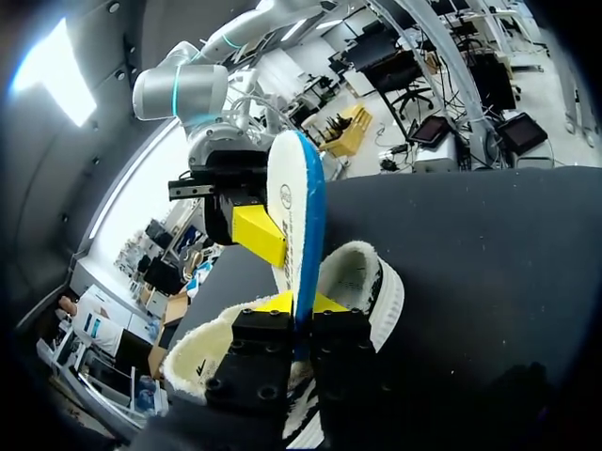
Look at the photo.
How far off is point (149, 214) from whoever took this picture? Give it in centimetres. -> Around 351.1 centimetres.
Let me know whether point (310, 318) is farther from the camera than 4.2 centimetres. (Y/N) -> Y.
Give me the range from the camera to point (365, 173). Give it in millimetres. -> Around 1718 millimetres.
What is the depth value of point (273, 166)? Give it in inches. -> Around 4.3 inches.
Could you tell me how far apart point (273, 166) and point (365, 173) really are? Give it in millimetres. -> Around 1758 millimetres.
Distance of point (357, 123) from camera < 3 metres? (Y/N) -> Y.
